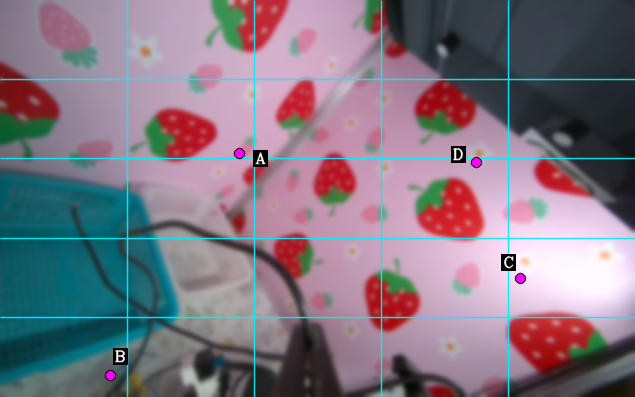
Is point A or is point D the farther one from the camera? point A
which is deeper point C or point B point C
